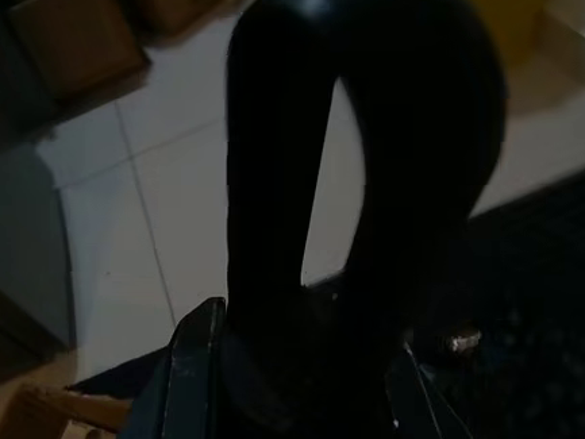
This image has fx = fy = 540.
Does pixel (566, 178) appear deeper in the image than pixel (80, 407)?
Yes

Pixel (61, 424) vs pixel (145, 260): is the first one nearer the camera?
Yes

For this image, determine the depth of pixel (135, 205). No need to be exact. Answer in a sentence.
Seen from the camera, pixel (135, 205) lies at a depth of 1022 mm.

What's the distance from my viewpoint to pixel (57, 438)? No need to be exact. Answer in a sentence.
The camera is separated from pixel (57, 438) by 675 mm.

Could you check if pixel (455, 8) is closer to the camera than 40 mm?
No

How much distance lies between pixel (145, 260) and pixel (566, 178), point to point? No need to be exact. Tell me briefly.
Straight-line distance, pixel (145, 260) to pixel (566, 178): 671 mm.

Pixel (57, 438) is how far from pixel (135, 205)? No need to be exact. Answer in a sentence.
The distance of pixel (135, 205) from pixel (57, 438) is about 472 mm.

